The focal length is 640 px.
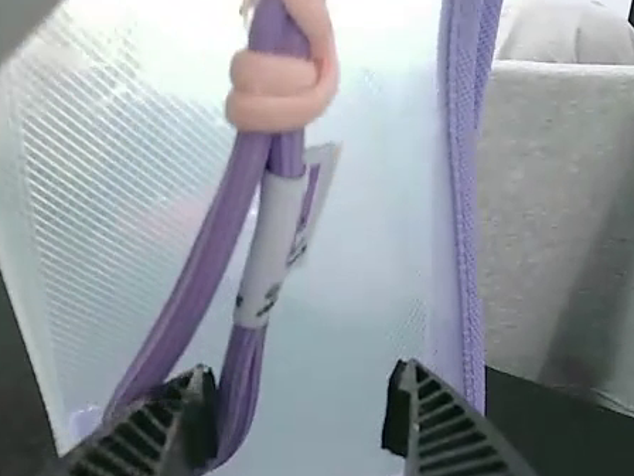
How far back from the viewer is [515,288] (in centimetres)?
64.6

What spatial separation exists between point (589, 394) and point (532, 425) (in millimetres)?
257

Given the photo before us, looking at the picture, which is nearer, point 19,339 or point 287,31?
point 287,31

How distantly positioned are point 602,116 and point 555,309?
0.604 feet

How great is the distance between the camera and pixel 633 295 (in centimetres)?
63.9

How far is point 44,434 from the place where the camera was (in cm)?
41.9

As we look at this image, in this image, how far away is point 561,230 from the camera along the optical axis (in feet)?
2.058

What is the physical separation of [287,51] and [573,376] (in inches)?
25.00

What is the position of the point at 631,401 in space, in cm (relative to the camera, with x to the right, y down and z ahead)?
(30.7, 16.1, 64.8)

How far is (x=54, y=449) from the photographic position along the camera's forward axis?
0.402m

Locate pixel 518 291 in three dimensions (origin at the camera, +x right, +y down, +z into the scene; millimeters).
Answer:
(197, 53, 646)

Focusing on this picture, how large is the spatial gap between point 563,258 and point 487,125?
0.146m

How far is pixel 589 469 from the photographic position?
1.367 feet

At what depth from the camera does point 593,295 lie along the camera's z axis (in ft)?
2.108

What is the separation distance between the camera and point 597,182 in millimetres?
611

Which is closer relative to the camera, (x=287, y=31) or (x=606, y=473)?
(x=287, y=31)

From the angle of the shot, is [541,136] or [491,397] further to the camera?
[541,136]

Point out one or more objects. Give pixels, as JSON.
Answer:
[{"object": "white label", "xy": [272, 241]}, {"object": "pouch", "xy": [104, 206]}]
